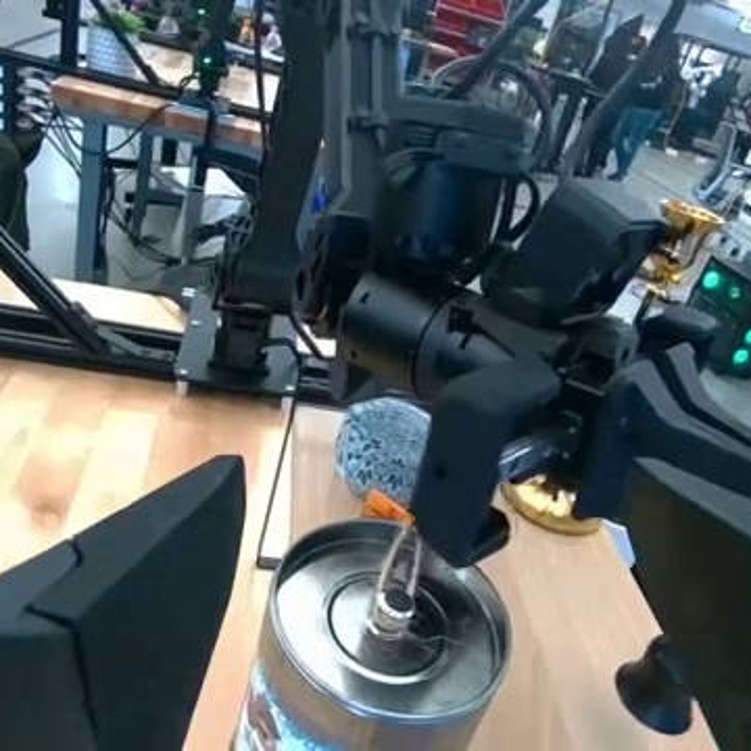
Operator: Does the ray from the fingers go within 5 cm of the speckled blue-grey candle at column 386, row 441? Answer in JSON.
Robot: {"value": false}
Operator: Determine the axial distance between the fingertips and the speckled blue-grey candle at column 386, row 441. (in cm) Answer in JSON.
Robot: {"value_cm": 23.9}
